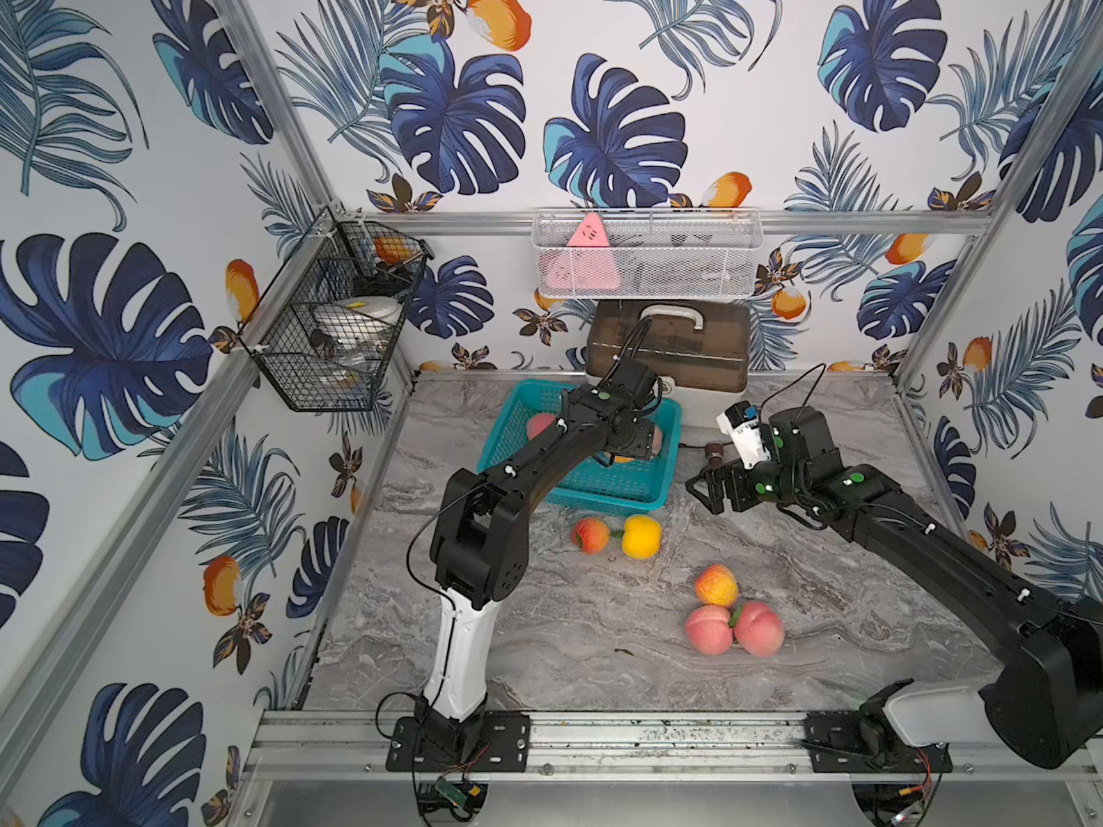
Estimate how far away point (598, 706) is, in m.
0.796
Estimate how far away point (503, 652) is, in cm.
84.6
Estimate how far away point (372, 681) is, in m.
0.818
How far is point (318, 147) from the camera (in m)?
0.863
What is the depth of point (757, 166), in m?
0.898
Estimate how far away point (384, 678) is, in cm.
82.2
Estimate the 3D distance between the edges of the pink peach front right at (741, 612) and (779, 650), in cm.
7.9
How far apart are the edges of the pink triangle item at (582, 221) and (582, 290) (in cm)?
11.6
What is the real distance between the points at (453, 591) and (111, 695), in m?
0.363
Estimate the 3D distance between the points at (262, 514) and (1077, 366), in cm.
124.5
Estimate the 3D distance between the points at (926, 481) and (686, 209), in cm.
73.7
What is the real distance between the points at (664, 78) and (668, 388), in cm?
51.1
